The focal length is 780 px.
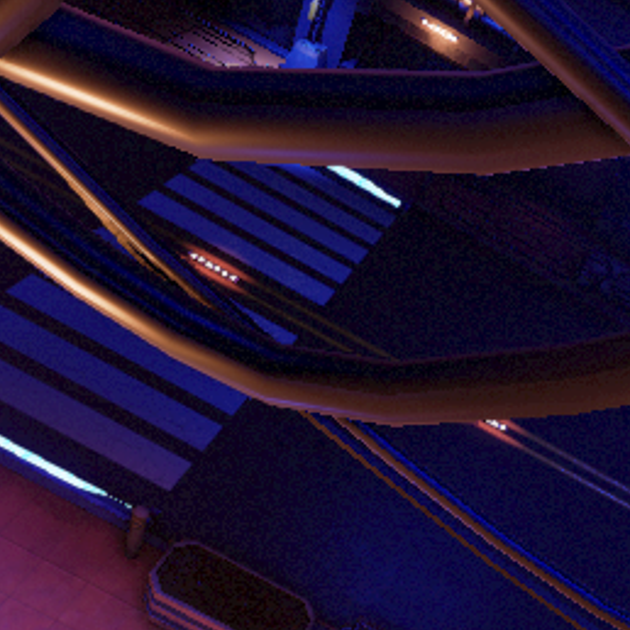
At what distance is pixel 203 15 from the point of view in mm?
26239

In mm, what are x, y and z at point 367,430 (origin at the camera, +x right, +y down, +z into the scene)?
(189, 417, 2702)

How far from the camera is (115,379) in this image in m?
14.2

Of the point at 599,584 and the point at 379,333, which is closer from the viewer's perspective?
the point at 599,584

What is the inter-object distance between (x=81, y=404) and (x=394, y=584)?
6.01 metres

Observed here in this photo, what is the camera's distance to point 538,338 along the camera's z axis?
19.3 m

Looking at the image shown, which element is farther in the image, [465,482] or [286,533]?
[465,482]

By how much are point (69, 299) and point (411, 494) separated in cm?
1346

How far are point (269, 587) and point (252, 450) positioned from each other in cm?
348

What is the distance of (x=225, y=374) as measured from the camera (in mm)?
2545

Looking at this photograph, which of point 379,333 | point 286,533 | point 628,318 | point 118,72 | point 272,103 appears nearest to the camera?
point 272,103

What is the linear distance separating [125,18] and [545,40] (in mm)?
24608

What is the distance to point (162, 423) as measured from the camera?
1370 centimetres

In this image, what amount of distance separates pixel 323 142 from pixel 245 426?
41.7ft

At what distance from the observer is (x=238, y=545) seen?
1216cm

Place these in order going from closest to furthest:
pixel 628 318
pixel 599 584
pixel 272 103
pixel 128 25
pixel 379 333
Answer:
pixel 272 103 → pixel 599 584 → pixel 379 333 → pixel 628 318 → pixel 128 25

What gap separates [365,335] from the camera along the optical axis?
679 inches

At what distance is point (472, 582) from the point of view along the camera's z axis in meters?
12.8

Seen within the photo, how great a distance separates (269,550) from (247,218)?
9122 mm

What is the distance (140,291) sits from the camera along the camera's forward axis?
258cm

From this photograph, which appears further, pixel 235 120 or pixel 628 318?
pixel 628 318

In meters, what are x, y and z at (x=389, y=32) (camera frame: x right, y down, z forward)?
(2.35, -7.79, 24.77)

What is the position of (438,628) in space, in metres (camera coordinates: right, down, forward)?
(2.01, 5.14, 11.90)
